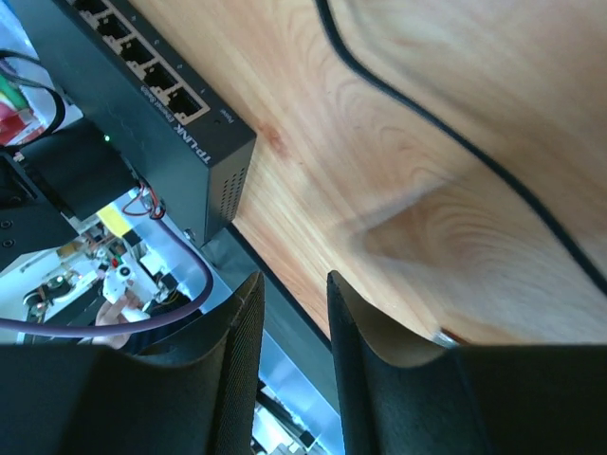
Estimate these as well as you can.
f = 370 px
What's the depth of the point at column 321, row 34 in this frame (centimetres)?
9.2 centimetres or so.
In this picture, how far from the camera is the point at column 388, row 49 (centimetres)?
It's roughly 8.2 centimetres from the lens.
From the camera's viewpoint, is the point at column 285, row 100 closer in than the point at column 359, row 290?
Yes.
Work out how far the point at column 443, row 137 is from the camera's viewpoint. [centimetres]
About 8.6 centimetres.
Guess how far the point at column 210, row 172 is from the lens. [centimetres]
I'd estimate 14.2 centimetres.
